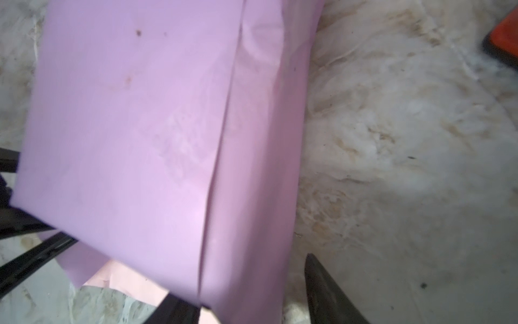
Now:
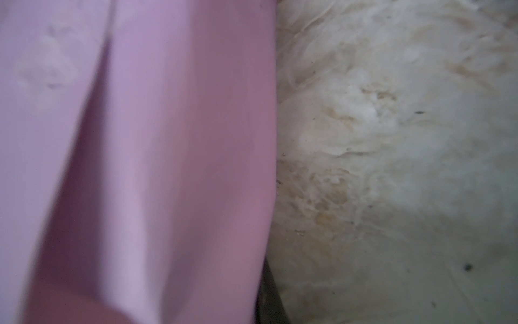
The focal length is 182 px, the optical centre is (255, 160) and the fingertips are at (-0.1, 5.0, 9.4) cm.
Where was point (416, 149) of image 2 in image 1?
[403, 187]
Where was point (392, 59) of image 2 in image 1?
[398, 107]
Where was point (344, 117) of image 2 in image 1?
[350, 149]
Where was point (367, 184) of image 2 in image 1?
[358, 207]
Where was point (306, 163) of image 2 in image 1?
[311, 180]
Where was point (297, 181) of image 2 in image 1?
[302, 193]
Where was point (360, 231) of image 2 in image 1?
[346, 243]
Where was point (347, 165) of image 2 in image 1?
[345, 189]
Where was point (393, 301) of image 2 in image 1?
[362, 300]
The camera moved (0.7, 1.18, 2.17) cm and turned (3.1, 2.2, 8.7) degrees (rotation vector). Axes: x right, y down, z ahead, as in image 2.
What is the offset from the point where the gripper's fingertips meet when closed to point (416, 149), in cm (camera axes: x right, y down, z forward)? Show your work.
Match in image 1: (403, 187)
Lens distortion: small, but non-square pixels can throw off triangulation
Depth by eye ≈ 8.3 cm
Right of the camera = (x − centre x) × depth ÷ focal length = (416 − 255) × 8.3 ÷ 182 = 7.3 cm
Down from the camera = (y − centre y) × depth ÷ focal length = (149 − 160) × 8.3 ÷ 182 = -0.5 cm
From the fingertips = (right, down, depth) − fingertips = (7.3, -0.5, 8.3) − (-0.1, 5.0, 9.4) = (7.4, -5.5, -1.1) cm
If I closed now, would that point be between the fingertips? no
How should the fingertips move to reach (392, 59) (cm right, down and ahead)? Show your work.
Match in image 1: (398, 107)
Lens distortion: small
Without the rotation = (398, 107) rotated by (-3.1, -2.2, -8.7) degrees = (376, 99)
Shift in y = 99 − 59 = 40 px
Pixels from centre = 99 − 160 = -61 px
Depth = (focal length × move down − pixels from centre × move ahead) ÷ shift = (182 × 1.18 − (-61) × 2.17) ÷ 40 = (214.76 − (-132.37)) ÷ 40 = 347.13 ÷ 40 = 8.7 cm
Right of the camera ≈ 6.6 cm
Down from the camera ≈ -4.5 cm
From the fingertips = (right, down, depth) − fingertips = (6.6, -4.5, 8.7) − (-0.1, 5.0, 9.4) = (6.7, -9.5, -0.7) cm
If I closed now, would that point be between the fingertips? no
